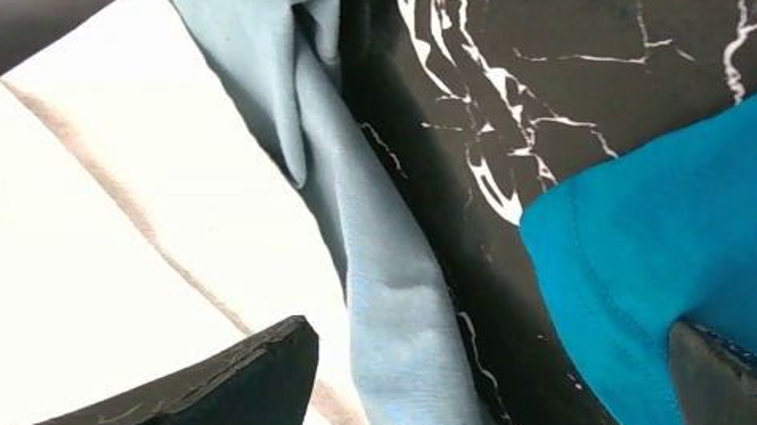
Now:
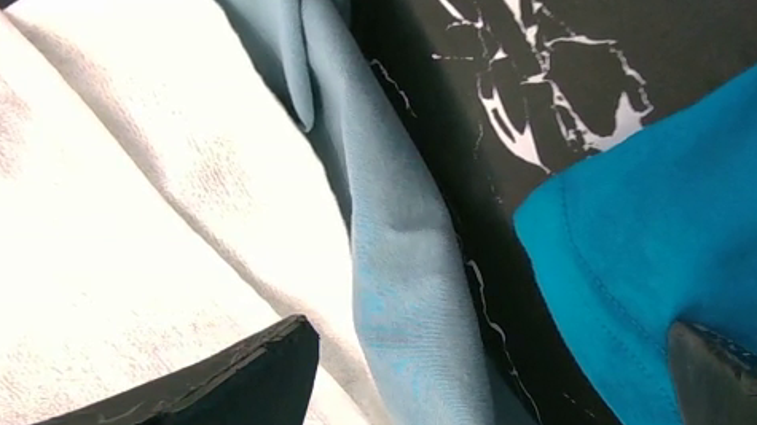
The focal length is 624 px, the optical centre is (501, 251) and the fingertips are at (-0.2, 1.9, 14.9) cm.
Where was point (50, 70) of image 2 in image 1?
[45, 132]
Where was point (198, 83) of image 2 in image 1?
[193, 146]
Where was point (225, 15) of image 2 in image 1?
[220, 82]
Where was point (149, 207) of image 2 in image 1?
[144, 265]
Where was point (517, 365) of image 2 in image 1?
[508, 409]
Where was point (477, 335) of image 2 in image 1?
[471, 385]
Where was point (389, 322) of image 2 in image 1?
[385, 374]
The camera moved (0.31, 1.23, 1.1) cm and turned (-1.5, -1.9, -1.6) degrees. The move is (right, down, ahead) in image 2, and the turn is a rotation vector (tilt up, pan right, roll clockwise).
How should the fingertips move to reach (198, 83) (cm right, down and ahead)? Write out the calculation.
Same point in image 1: (193, 146)
Lens distortion: small
Corrected for the turn = (193, 146) rotated by (1.5, 1.9, 1.6) degrees = (220, 123)
Disparity in y = 123 − 83 = 40 px
Pixels from centre = 123 − 251 = -128 px
Depth = (focal length × move down − pixels from centre × move ahead) / disparity = (624 × 1.23 − (-128) × 1.1) / 40 = (767.52 − (-140.8)) / 40 = 908.32 / 40 = 22.7 cm
Right of the camera = (x − centre x) × depth / focal length = (198 − 501) × 22.7 / 624 = -11.0 cm
Down from the camera = (y − centre y) × depth / focal length = (83 − 251) × 22.7 / 624 = -6.1 cm
Offset = (right, down, depth) − fingertips = (-11.0, -6.1, 22.7) − (-0.2, 1.9, 14.9) = (-10.8, -8.0, 7.8) cm
Is that point where the fingertips would close? no
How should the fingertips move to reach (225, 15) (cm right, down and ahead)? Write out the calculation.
Same point in image 1: (220, 82)
Lens distortion: small
Corrected for the turn = (220, 82) rotated by (1.5, 1.9, 1.6) degrees = (248, 59)
Disparity in y = 59 − 15 = 44 px
Pixels from centre = 59 − 251 = -192 px
Depth = (focal length × move down − pixels from centre × move ahead) / disparity = (624 × 1.23 − (-192) × 1.1) / 44 = (767.52 − (-211.2)) / 44 = 978.72 / 44 = 22.2 cm
Right of the camera = (x − centre x) × depth / focal length = (225 − 501) × 22.2 / 624 = -9.8 cm
Down from the camera = (y − centre y) × depth / focal length = (15 − 251) × 22.2 / 624 = -8.4 cm
Offset = (right, down, depth) − fingertips = (-9.8, -8.4, 22.2) − (-0.2, 1.9, 14.9) = (-9.6, -10.3, 7.3) cm
Is that point where the fingertips would close? no
